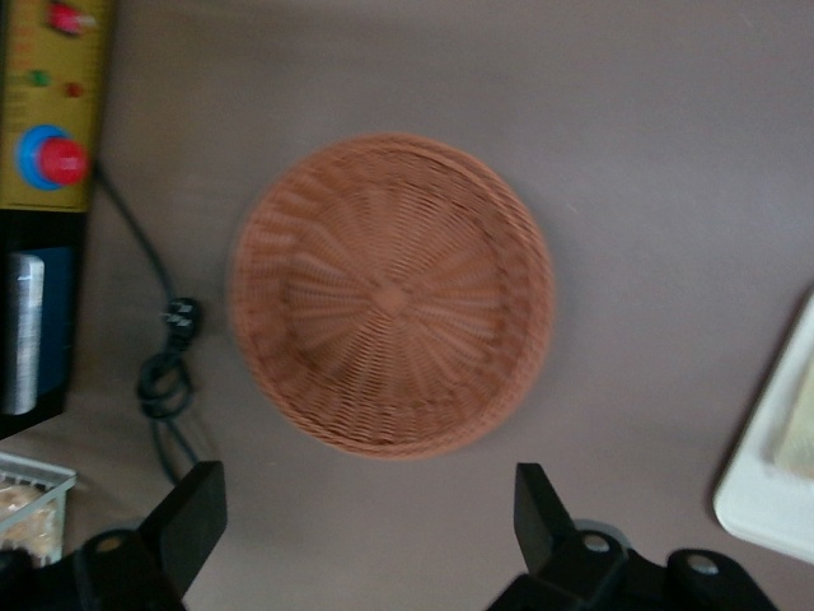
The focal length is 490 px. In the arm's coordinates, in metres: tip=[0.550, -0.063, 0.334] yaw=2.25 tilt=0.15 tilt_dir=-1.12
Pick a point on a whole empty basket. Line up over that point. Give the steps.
Whole empty basket: pixel (392, 295)
Going straight down, the gripper lands at: (443, 322)
Gap right in the picture ≈ -0.050 m
Gap up in the picture ≈ 0.025 m
Picture right, in the arm's axes = (cos(yaw), sin(yaw)) = (cos(2.25), sin(2.25)) = (-0.628, 0.778)
Picture up, in the arm's axes = (-sin(yaw), cos(yaw)) = (-0.778, -0.628)
Move = gap right × picture right + gap up × picture up = -0.050 × (-0.628, 0.778) + 0.025 × (-0.778, -0.628) = (0.012, -0.055) m
Goal = tip + move = (0.550, -0.063) + (0.012, -0.055) = (0.562, -0.118) m
Length of the move = √(0.012² + (-0.055)²) = 0.056 m
Lined up before moving (within 0.02 m)? 0.056 ≥ 0.02, so no
